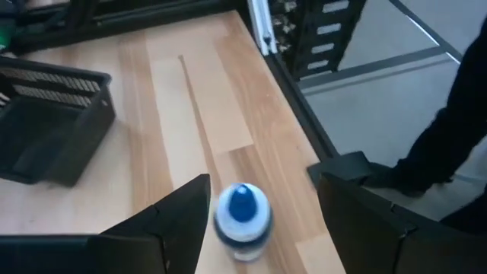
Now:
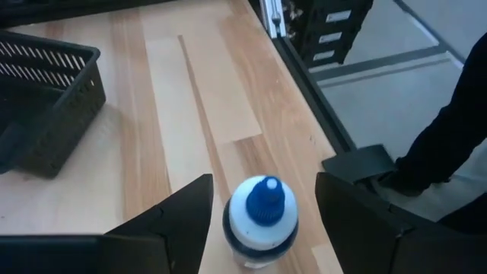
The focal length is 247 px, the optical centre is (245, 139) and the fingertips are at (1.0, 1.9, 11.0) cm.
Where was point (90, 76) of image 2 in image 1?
[103, 98]
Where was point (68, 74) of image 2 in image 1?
[83, 96]
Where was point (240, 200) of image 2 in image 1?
[223, 203]
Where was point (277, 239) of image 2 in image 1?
[254, 232]
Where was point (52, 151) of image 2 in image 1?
[72, 163]
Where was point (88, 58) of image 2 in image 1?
[101, 83]
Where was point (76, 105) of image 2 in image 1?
[91, 122]
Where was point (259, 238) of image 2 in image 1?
[240, 232]
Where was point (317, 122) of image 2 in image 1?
[304, 132]
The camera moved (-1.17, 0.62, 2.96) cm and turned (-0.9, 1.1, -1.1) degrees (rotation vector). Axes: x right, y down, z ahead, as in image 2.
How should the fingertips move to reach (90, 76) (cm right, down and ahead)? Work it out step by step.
Same point in image 1: (103, 98)
Lens distortion: small
Without the rotation = (103, 98) rotated by (0.9, -1.1, 1.1) degrees = (97, 91)
Disparity in y = 91 - 76 = 15 px
Pixels from centre = 91 - 139 = -48 px
Depth = (focal length * move down - pixels from centre * move ahead) / disparity = (247 * 0.62 - (-48) * 2.96) / 15 = (153.14 - (-142.08)) / 15 = 295.22 / 15 = 19.7 cm
Right of the camera = (x - centre x) * depth / focal length = (90 - 245) * 19.7 / 247 = -12.4 cm
Down from the camera = (y - centre y) * depth / focal length = (76 - 139) * 19.7 / 247 = -5.0 cm
From the fingertips = (right, down, depth) - fingertips = (-12.4, -5.0, 19.7) - (1.0, 1.9, 11.0) = (-13.4, -6.9, 8.7) cm
Would the fingertips close on that exact spot? no
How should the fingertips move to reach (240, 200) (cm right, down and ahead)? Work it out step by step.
Same point in image 1: (223, 203)
Lens distortion: small
Without the rotation = (223, 203) rotated by (0.9, -1.1, 1.1) degrees = (217, 199)
Disparity in x = 217 - 240 = -23 px
Pixels from centre = 217 - 245 = -28 px
Depth = (focal length * move right - pixels from centre * move ahead) / disparity = (247 * (-1.17) - (-28) * 2.96) / (-23) = (-288.99 - (-82.88)) / (-23) = -206.11 / (-23) = 9.0 cm
Right of the camera = (x - centre x) * depth / focal length = (240 - 245) * 9.0 / 247 = -0.2 cm
Down from the camera = (y - centre y) * depth / focal length = (200 - 139) * 9.0 / 247 = 2.2 cm
From the fingertips = (right, down, depth) - fingertips = (-0.2, 2.2, 9.0) - (1.0, 1.9, 11.0) = (-1.2, 0.3, -2.0) cm
Would the fingertips close on that exact spot? yes
